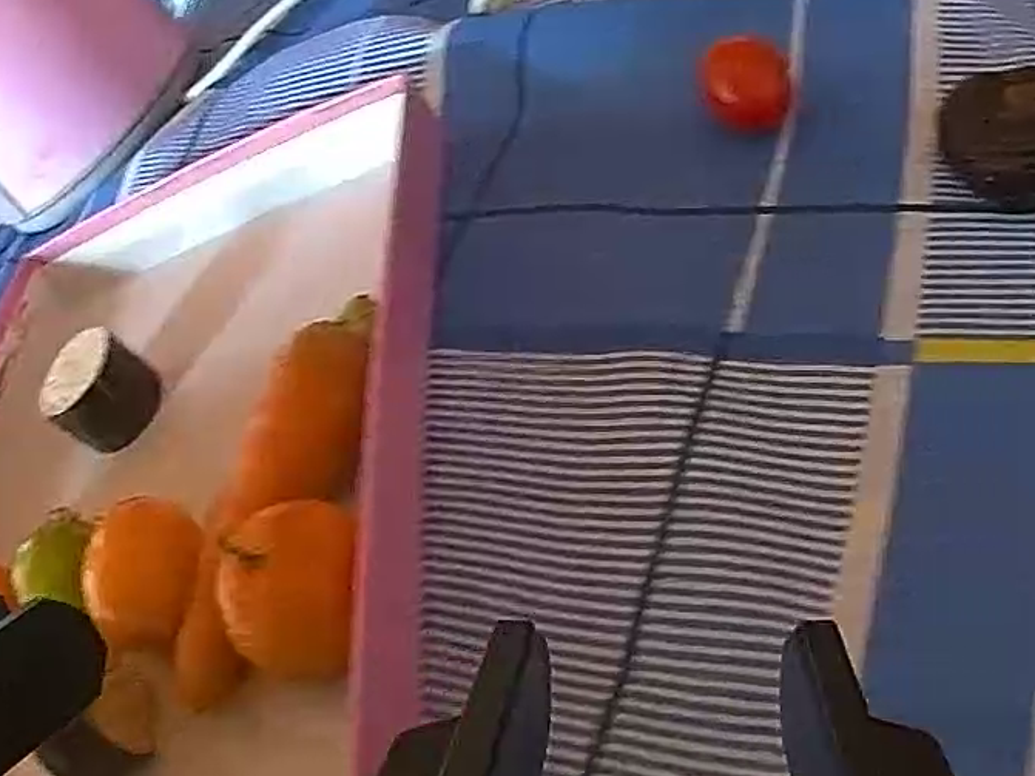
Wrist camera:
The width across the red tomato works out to 3 centimeters.
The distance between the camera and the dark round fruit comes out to 21 centimeters.
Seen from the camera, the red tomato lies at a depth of 25 centimeters.
